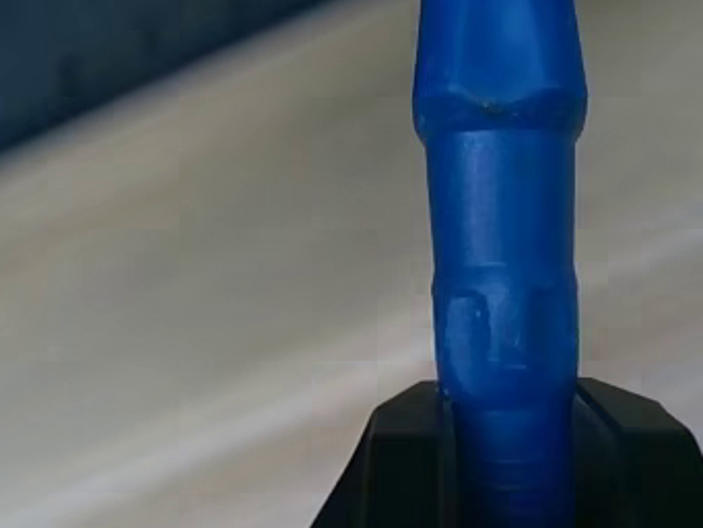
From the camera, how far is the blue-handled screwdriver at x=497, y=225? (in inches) Approx. 3.6in.
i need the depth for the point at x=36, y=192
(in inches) Approx. 9.8in.
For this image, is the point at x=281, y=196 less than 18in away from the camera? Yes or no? Yes.
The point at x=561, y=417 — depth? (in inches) Approx. 3.5in.
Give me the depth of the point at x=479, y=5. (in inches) Approx. 3.7in.
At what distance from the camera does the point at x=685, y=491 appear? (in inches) Approx. 2.7in.
